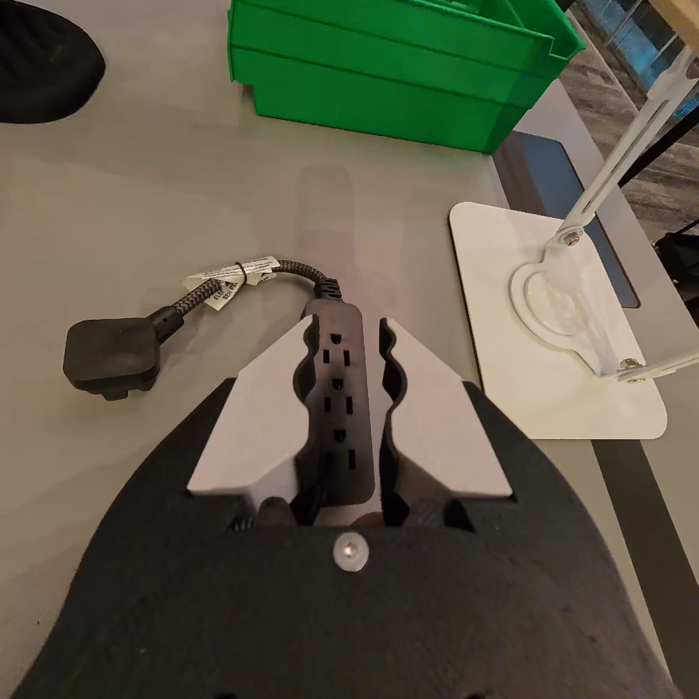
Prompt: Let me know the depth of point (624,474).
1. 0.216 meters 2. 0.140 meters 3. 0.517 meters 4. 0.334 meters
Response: 1.

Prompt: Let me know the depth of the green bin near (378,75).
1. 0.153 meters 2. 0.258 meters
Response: 2.

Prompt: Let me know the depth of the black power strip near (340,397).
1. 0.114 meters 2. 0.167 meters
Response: 2.

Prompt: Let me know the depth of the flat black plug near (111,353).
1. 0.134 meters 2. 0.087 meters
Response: 1.

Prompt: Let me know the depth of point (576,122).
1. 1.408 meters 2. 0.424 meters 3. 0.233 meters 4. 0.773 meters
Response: 2.

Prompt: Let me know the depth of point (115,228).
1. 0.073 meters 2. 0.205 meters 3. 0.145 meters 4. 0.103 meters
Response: 2.

